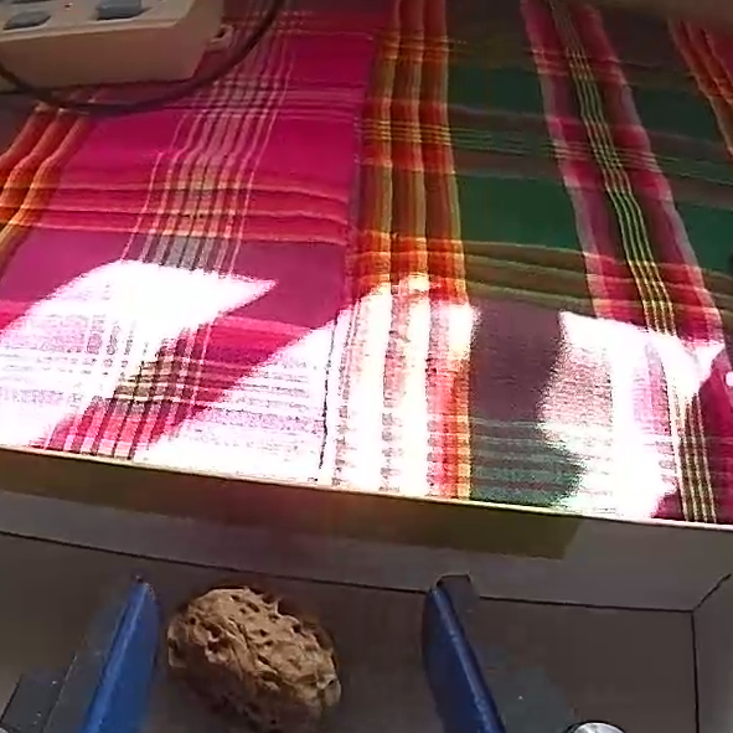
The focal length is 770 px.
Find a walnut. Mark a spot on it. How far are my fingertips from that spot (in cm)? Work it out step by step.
Where the fingertips would meet: at (288, 615), depth ~ 12.9 cm
Walnut: at (242, 650), depth ~ 11.3 cm
Forward = object depth - fingertip depth = 11.3 - 12.9 = -1.6 cm
Right of the fingertips ~ -0.7 cm
Down from the fingertips ~ 0.1 cm
Distance = sqrt(forward**2 + right**2 + down**2) = sqrt((-1.6)**2 + (-0.7)**2 + 0.1**2) = 1.7 cm
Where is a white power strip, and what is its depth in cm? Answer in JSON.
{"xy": [139, 24], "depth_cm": 26.0}
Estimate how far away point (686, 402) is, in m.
0.17
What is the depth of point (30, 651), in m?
0.14
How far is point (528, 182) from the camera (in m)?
0.23
